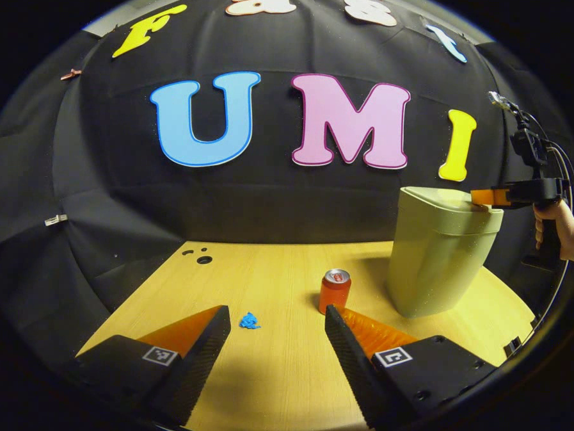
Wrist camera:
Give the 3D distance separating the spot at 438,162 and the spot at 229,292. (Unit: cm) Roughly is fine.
78
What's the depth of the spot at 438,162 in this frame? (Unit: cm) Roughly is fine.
53
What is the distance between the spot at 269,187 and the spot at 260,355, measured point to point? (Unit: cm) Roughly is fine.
50
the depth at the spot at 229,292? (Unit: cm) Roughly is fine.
47
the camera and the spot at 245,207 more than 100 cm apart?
No
